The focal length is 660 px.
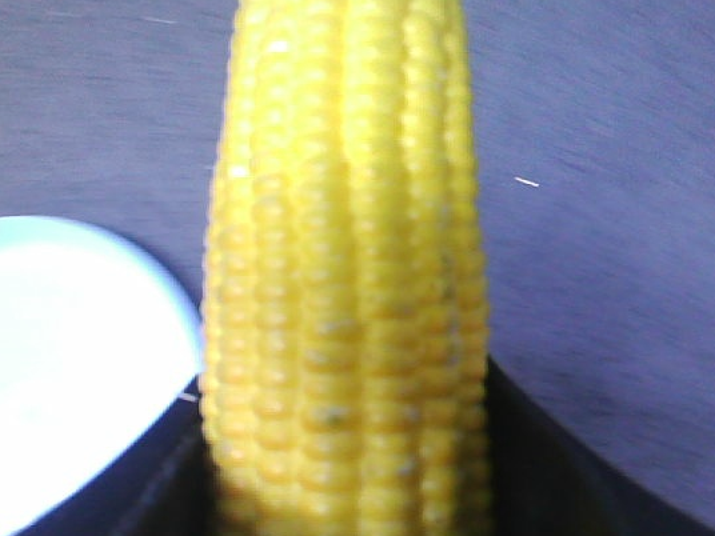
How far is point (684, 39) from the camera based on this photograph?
365 mm

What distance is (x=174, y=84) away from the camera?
358mm

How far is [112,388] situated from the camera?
312mm

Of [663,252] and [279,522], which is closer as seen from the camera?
[279,522]

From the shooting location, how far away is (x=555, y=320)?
0.33 meters

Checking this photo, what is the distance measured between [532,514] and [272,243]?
4.8cm

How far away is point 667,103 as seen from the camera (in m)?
0.35

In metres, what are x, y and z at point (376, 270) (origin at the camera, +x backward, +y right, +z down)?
(-0.090, 0.003, 0.000)

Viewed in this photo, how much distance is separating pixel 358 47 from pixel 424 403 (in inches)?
2.04

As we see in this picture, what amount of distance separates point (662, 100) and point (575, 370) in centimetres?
15.4

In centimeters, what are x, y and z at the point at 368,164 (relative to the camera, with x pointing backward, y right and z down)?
(-9.2, 0.2, -1.5)

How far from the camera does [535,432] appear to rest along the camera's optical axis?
0.295 ft

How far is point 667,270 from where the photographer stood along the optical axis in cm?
33.3

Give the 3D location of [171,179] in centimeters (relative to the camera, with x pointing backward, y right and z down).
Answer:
(-34.3, -9.8, -4.7)

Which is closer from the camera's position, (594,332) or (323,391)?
(323,391)

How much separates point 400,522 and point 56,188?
1.026 ft

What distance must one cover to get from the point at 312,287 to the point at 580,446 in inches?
1.60

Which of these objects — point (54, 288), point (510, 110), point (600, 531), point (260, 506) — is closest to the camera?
point (600, 531)

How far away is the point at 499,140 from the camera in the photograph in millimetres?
350

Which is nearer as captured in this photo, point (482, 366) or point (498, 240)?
point (482, 366)

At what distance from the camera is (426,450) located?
0.295ft

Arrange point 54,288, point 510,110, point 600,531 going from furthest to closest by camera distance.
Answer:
point 510,110
point 54,288
point 600,531
